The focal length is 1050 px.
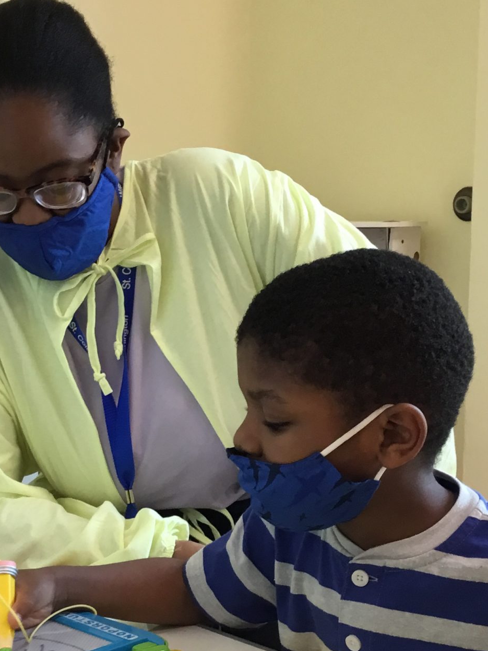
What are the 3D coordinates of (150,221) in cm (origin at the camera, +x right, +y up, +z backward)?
(-13, 14, -146)

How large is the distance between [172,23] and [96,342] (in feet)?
5.73

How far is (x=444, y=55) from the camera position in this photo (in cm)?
282

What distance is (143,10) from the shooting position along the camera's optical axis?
9.32 feet

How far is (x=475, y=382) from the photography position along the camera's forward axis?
230 centimetres

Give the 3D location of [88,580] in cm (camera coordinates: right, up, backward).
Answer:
(-17, -27, -110)

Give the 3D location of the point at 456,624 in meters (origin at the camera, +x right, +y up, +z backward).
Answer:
(0.20, -0.28, -0.95)

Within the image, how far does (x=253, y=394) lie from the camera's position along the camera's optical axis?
1.01 m

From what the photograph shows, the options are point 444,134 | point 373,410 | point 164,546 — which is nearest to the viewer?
point 373,410

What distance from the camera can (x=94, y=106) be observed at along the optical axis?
1332 millimetres

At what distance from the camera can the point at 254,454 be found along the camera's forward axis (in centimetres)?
100

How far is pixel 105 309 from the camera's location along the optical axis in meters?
1.42

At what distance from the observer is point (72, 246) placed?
1.33 meters

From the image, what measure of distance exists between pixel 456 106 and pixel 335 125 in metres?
0.39

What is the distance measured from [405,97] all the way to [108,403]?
70.4 inches

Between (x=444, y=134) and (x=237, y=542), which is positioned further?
(x=444, y=134)

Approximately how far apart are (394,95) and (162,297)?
1693 millimetres

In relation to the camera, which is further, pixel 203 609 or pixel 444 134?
pixel 444 134

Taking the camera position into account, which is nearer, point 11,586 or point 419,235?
point 11,586

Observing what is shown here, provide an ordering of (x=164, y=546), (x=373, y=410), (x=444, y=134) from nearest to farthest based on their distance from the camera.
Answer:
(x=373, y=410) < (x=164, y=546) < (x=444, y=134)

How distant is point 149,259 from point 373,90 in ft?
5.65

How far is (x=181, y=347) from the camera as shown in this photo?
1429 mm

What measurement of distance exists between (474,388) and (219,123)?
1238 millimetres
